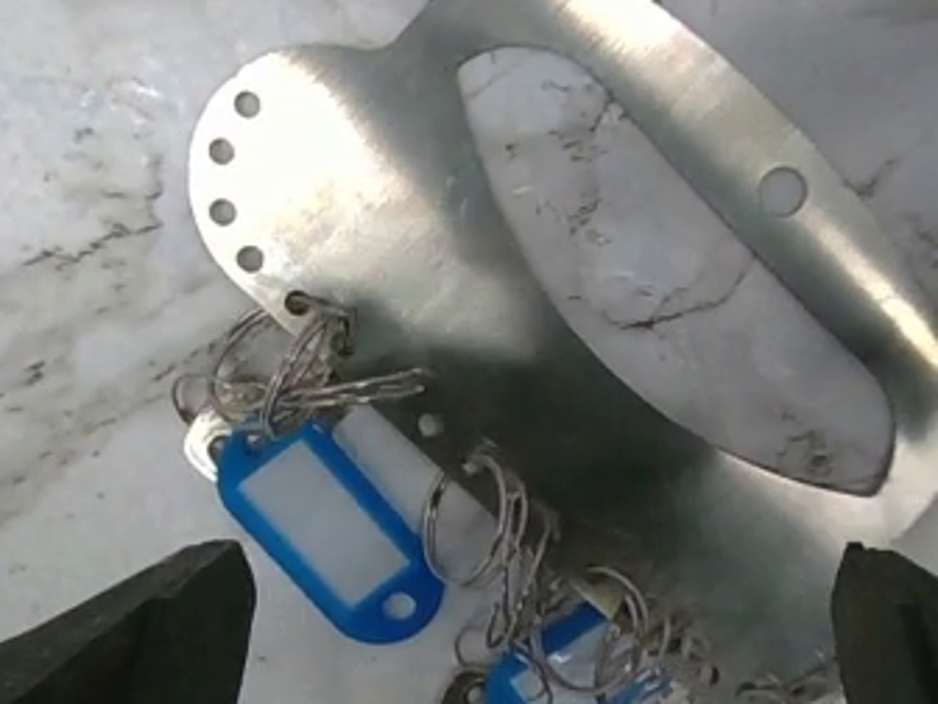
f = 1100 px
Of two statements, 'the blue-tagged key at (297,493) is left of the centre' and 'the blue-tagged key at (297,493) is right of the centre', which is true, the second or the first? -> The first
Splitting the image down the middle and listing items per half, on which half's list, right or left, does the blue-tagged key at (297,493) appear? -> Left
